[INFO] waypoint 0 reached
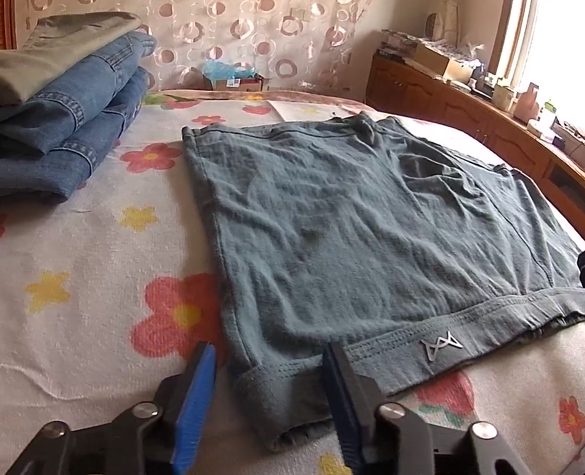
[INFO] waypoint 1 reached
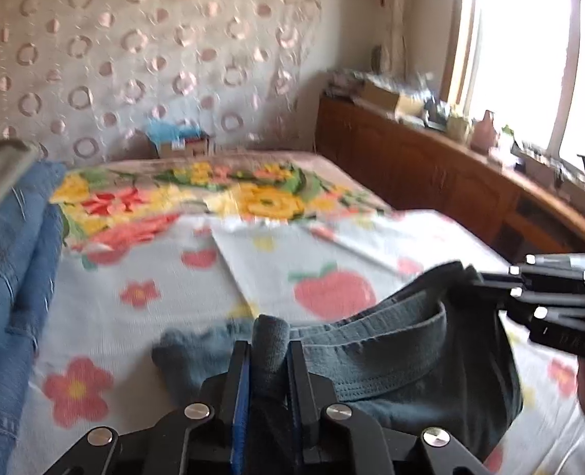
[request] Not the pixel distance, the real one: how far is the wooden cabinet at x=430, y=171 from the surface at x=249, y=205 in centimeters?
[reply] ~98.2 cm.
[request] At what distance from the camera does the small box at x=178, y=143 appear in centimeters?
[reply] ~168.3 cm.
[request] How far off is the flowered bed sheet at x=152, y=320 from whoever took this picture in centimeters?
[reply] ~22.2 cm.
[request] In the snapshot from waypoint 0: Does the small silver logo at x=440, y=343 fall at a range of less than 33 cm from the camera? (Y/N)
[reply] Y.
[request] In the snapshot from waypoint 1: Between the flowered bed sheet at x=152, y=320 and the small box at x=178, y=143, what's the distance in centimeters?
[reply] ~166.9 cm.
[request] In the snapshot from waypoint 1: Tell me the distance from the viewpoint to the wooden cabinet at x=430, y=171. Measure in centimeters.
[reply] ~149.0 cm.
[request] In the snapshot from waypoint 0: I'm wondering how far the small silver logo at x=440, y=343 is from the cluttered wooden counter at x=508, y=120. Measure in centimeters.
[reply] ~152.9 cm.
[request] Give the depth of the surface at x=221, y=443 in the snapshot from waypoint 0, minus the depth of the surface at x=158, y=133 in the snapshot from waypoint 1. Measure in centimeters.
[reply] -160.3 cm.
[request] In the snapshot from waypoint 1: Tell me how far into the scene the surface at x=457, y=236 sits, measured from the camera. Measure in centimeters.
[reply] ~43.4 cm.
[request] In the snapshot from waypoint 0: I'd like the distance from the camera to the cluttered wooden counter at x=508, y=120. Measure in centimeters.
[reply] ~117.4 cm.
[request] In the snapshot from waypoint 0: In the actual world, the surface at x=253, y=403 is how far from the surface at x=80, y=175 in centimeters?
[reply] ~19.0 cm.
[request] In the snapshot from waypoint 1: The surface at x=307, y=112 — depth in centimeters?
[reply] ~214.7 cm.
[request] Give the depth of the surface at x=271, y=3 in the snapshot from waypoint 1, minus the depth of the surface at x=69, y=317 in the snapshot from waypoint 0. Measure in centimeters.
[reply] 148.9 cm.
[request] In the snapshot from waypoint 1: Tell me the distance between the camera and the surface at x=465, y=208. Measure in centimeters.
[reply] ~133.9 cm.
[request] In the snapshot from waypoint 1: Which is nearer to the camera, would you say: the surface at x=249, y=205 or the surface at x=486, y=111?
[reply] The surface at x=249, y=205.
